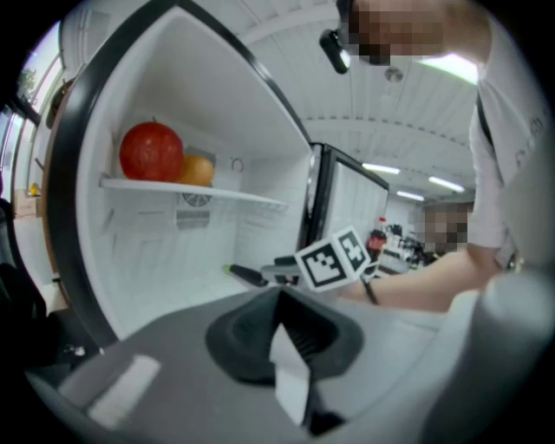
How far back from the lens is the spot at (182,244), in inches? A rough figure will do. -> 11 inches
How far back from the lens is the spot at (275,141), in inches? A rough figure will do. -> 11 inches
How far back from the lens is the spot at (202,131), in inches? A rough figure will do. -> 10 inches
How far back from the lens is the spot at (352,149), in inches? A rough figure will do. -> 116 inches
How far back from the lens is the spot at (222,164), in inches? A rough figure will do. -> 13 inches
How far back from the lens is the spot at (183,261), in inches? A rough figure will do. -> 11 inches
